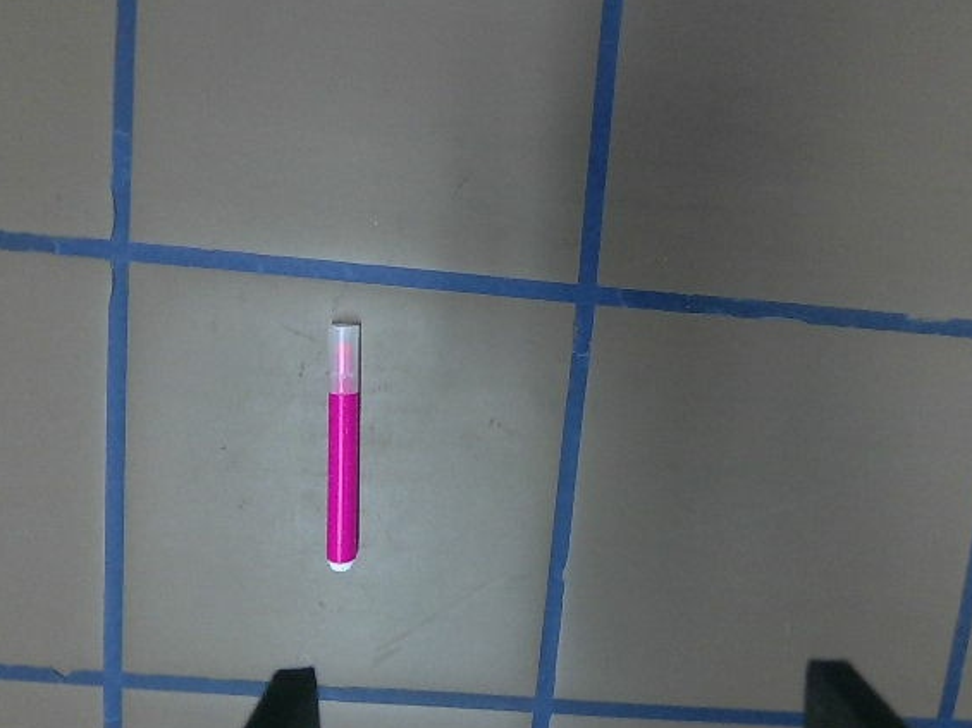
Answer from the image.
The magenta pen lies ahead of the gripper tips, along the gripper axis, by 0.247m.
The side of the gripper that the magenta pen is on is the left.
